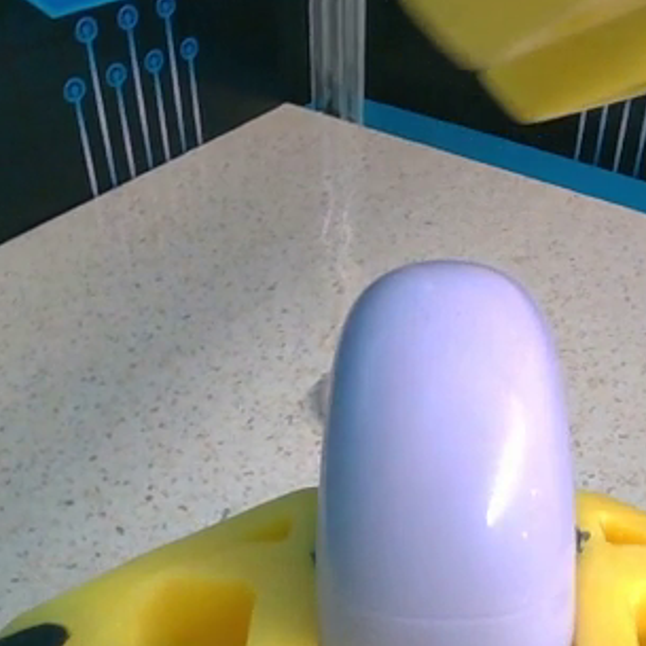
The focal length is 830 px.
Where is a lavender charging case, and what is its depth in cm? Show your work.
Location: (447, 473)
Endpoints: (318, 504), (575, 504)
Size in pixels = 575 − 318 = 257 px
True size ≈ 1.9 cm
Depth = focal length × true size / size in pixels = 830 × 1.9 / 257 = 6.1 cm
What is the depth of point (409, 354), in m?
0.064
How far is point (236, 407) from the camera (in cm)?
44.5
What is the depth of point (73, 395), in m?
0.446
